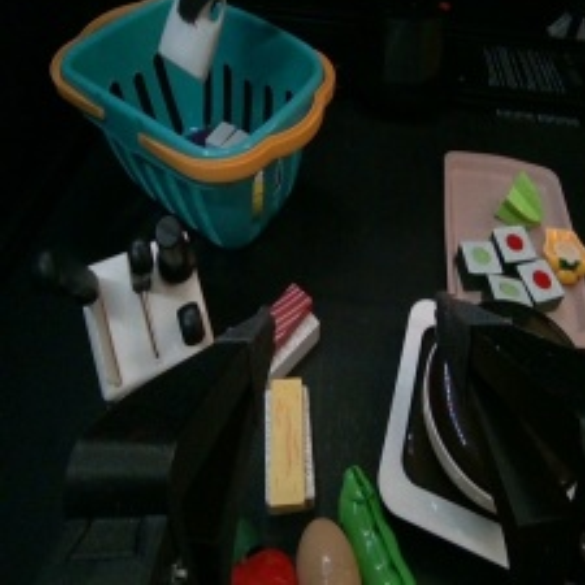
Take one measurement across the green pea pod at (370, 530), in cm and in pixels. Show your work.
Physical span ≈ 2.4 cm
Edge pixels: (350, 539), (386, 524)
Span in the image = sqrt((386 - 350)^2 + (539 - 524)^2) = 39 px
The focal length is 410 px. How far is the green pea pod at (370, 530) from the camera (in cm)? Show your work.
Depth = focal length * physical span / span in the image = 410 * 2.4 / 39 = 25.2 cm
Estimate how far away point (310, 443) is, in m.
0.300
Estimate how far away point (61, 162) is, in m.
0.455
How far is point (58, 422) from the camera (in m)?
0.308
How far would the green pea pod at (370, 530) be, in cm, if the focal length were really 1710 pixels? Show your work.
Depth = focal length * physical span / span in the image = 1710 * 2.4 / 39 = 105.2 cm
